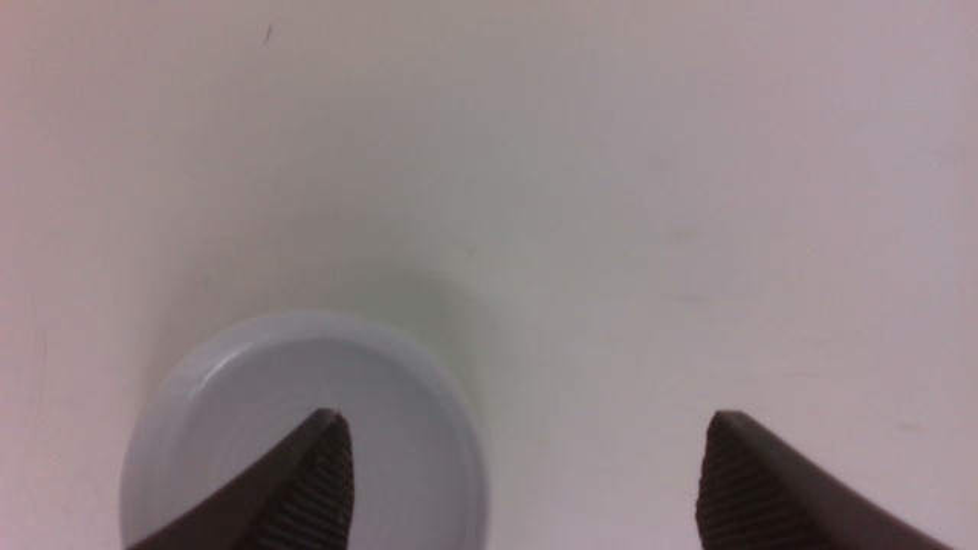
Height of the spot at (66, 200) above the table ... 0 mm.
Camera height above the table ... 344 mm.
